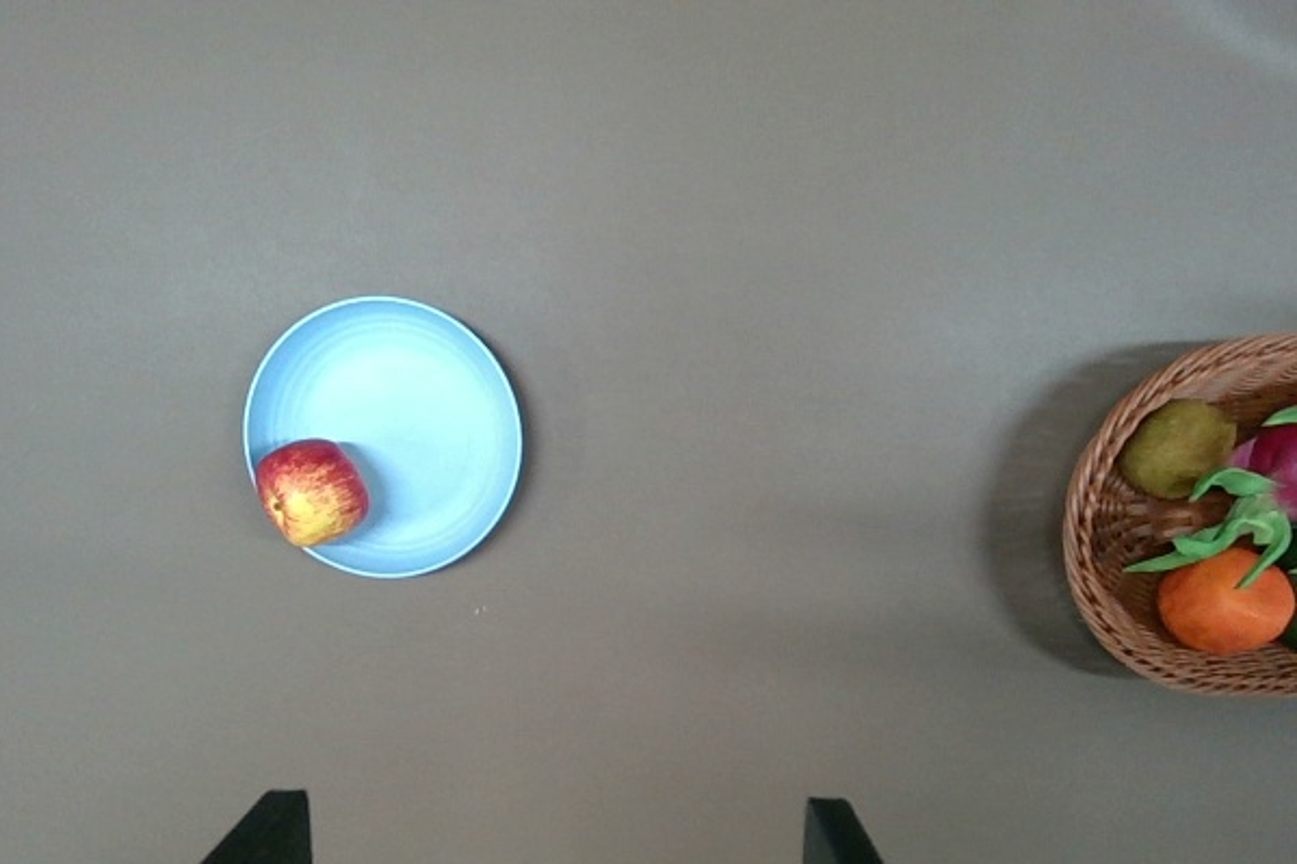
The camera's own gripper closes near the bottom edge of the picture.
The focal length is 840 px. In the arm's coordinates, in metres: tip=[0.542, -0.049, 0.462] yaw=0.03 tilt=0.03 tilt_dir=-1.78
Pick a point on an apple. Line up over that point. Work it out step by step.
Apple: at (312, 492)
Going straight down, the gripper lands at: (602, 537)
Offset right in the image ≈ -0.193 m
Offset up in the image ≈ 0.041 m
Image right, in the arm's axes = (cos(yaw), sin(yaw)) = (cos(0.03), sin(0.03)) = (1.000, 0.030)
Image up, in the arm's axes = (-sin(yaw), cos(yaw)) = (-0.030, 1.000)
Move = offset right × image right + offset up × image up = -0.193 × (1.000, 0.030) + 0.041 × (-0.030, 1.000) = (-0.194, 0.035) m
New position = tip + move = (0.542, -0.049) + (-0.194, 0.035) = (0.348, -0.014) m
Distance to move = √((-0.194)² + 0.035²) = 0.197 m
Already lined up (within 0.02 m)? 0.197 ≥ 0.02, so no
